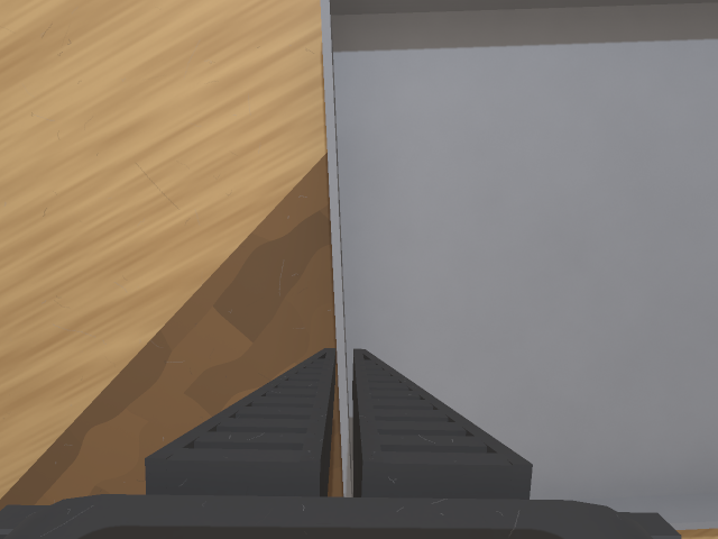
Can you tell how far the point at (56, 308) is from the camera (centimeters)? Maybe 22 centimeters.
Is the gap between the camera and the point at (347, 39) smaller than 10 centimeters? No
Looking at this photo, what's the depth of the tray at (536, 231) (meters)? It's roughly 0.21 meters from the lens.
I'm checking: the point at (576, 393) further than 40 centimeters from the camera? No
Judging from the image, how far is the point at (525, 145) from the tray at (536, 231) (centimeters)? approx 5 centimeters
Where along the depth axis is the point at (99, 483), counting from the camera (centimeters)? Its depth is about 23 centimeters.
